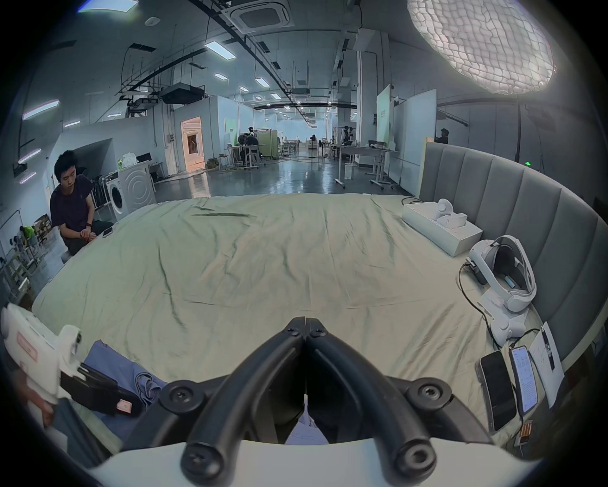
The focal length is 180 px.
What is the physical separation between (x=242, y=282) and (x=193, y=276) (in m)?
0.14

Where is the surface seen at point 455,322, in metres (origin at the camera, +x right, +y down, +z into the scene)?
(0.311, 0.161, 0.261)

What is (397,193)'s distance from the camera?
2.88 metres

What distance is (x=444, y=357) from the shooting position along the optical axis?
0.677ft

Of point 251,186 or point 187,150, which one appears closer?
point 251,186

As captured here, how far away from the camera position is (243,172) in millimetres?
4779

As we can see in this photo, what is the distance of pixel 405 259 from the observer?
448mm

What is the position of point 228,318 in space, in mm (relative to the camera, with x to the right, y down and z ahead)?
(-141, 139, 299)

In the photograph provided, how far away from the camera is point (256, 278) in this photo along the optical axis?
1.299 feet

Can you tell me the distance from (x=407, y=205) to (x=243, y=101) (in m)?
8.21

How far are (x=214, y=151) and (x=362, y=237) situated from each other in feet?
24.42

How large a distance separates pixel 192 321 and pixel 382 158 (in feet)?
12.42

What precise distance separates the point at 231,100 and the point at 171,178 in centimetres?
400.3

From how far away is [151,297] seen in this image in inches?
12.44

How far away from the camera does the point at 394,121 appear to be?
3069 mm

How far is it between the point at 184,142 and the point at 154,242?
802.4 cm

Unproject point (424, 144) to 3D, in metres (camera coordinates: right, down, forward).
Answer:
(0.704, -0.580, 0.794)

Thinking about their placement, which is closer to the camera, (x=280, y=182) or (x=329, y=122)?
(x=280, y=182)

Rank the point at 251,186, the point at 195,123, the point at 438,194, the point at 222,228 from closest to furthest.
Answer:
the point at 222,228, the point at 438,194, the point at 251,186, the point at 195,123

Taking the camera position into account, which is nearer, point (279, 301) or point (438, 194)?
point (279, 301)

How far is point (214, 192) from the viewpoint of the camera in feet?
10.64

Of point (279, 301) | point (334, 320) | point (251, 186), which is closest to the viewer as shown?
point (334, 320)

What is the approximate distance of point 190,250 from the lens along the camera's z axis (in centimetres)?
48.6
